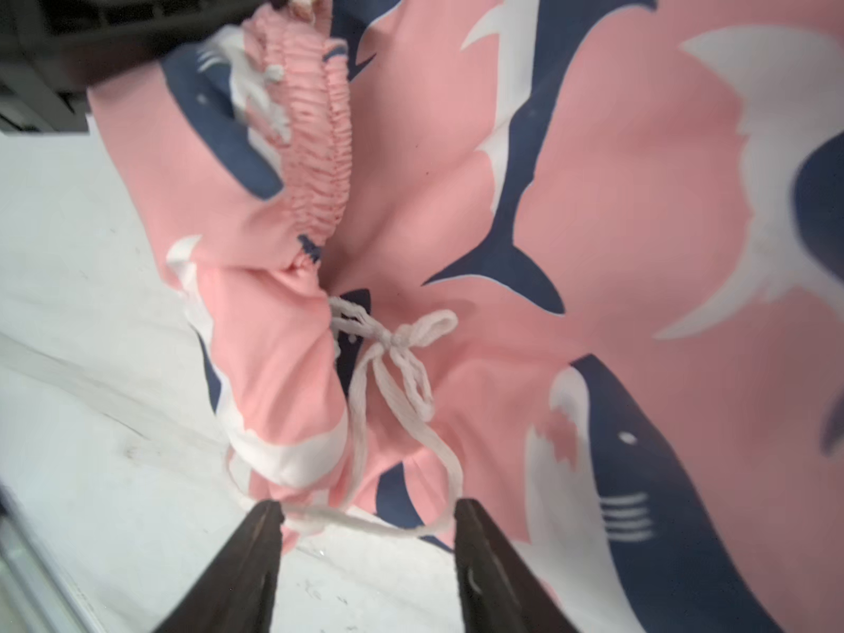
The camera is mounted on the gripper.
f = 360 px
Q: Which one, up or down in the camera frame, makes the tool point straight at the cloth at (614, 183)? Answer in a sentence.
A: It's up.
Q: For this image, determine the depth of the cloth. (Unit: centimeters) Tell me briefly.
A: Roughly 12.4 cm.
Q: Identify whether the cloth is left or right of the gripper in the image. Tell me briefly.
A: Right, as far as I can tell.
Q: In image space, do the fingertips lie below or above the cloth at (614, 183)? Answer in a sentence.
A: In the photo, the fingertips are below the cloth at (614, 183).
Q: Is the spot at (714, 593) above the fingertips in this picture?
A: No.
